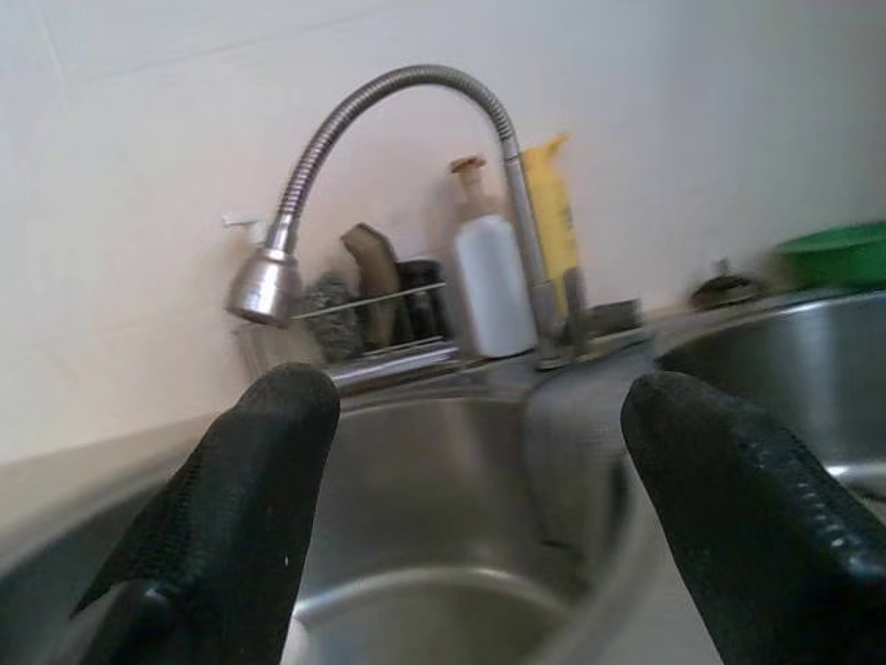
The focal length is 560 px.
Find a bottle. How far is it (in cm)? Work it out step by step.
Pixel: (487, 252)
Opposite edges: (467, 158), (508, 355)
Size in pixels = sqrt((508 - 467)**2 + (355 - 158)**2) = 201 px
True size ~ 19.1 cm
Distance from the camera = focal length * true size / size in pixels = 560 * 19.1 / 201 = 53.2 cm
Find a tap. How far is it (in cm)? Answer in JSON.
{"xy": [266, 290], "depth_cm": 33.2}
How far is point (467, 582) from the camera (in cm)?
50.0
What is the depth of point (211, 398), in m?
0.60
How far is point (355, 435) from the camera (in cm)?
51.1
